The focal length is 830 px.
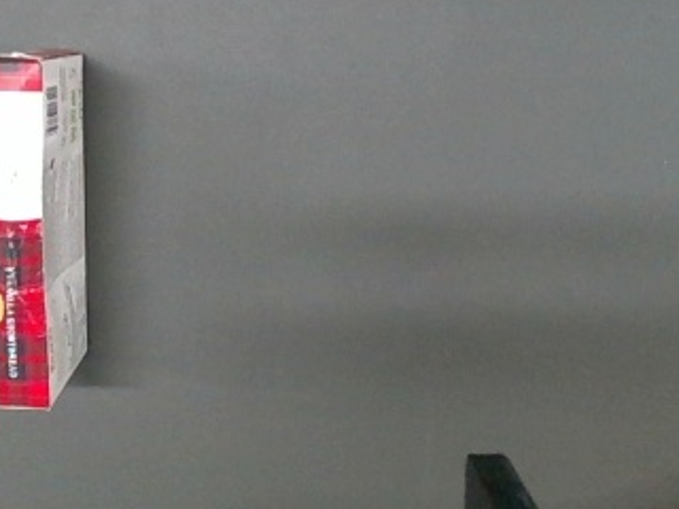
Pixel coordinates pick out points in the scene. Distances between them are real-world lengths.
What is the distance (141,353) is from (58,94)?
194 mm

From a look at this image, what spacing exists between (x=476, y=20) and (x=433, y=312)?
0.636ft

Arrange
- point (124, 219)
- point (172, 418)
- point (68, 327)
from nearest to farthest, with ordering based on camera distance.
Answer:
point (68, 327)
point (124, 219)
point (172, 418)

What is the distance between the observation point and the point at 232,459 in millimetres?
581

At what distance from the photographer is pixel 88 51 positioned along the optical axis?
19.78 inches

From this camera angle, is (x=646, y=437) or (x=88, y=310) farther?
(x=646, y=437)

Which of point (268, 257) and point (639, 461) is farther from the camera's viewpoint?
point (639, 461)

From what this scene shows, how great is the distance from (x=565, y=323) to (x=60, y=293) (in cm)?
33.2

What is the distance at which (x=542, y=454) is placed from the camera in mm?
605

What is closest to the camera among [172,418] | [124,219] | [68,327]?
[68,327]

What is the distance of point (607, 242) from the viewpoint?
560mm

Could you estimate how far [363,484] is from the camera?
0.593 m

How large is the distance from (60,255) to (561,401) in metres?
0.351

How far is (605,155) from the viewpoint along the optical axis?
0.544m

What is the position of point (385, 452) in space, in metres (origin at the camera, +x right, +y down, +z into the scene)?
(0.031, 0.138, 0.588)

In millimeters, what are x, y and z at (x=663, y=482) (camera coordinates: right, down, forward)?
(227, 160, 609)

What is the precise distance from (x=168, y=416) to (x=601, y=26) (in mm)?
384

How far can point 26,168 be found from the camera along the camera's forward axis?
16.68 inches

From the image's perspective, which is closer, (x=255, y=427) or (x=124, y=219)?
(x=124, y=219)

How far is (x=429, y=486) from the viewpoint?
0.599m

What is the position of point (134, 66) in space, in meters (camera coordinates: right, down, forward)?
(-0.130, -0.119, 0.506)

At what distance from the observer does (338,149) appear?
53.1cm

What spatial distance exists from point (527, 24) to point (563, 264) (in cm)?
16.0
